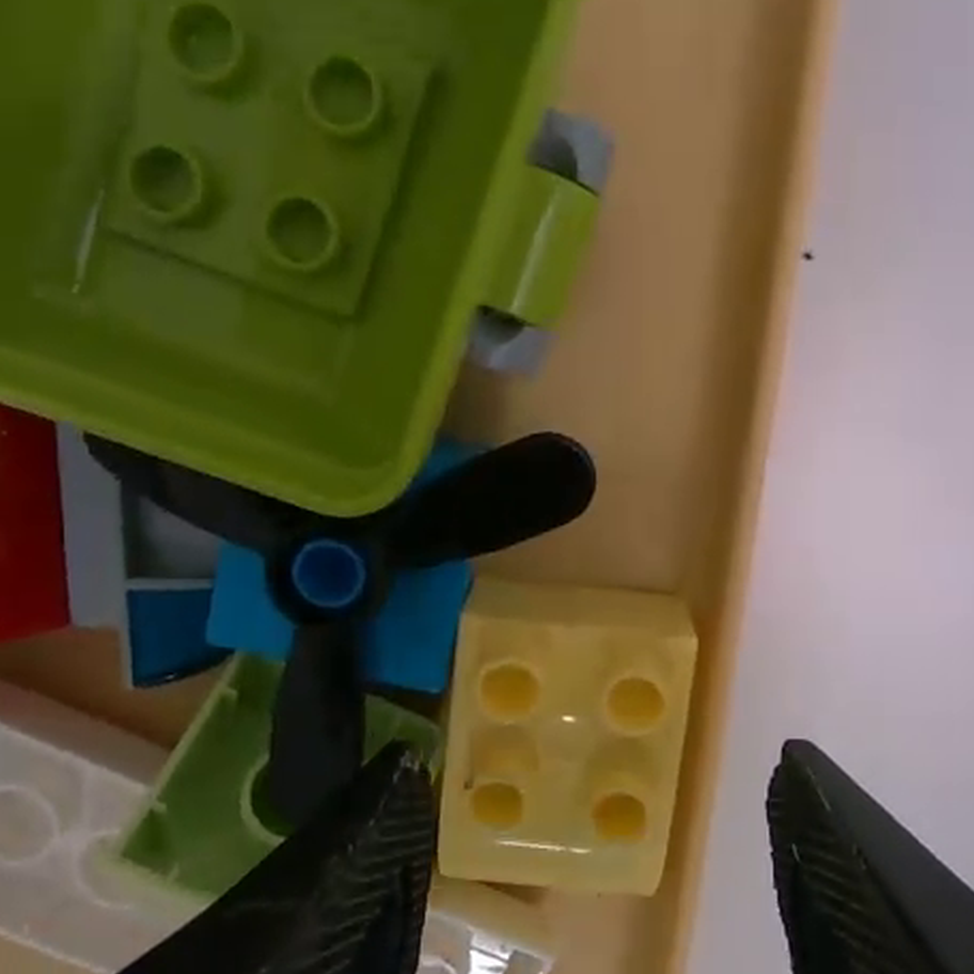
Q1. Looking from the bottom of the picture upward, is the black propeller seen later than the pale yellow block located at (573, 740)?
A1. yes

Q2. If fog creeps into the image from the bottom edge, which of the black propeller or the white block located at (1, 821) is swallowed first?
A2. the white block

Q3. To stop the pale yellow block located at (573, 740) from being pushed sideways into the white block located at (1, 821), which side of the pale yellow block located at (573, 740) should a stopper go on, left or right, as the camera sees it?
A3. left

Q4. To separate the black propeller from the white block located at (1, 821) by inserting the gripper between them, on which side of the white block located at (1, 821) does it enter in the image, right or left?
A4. right

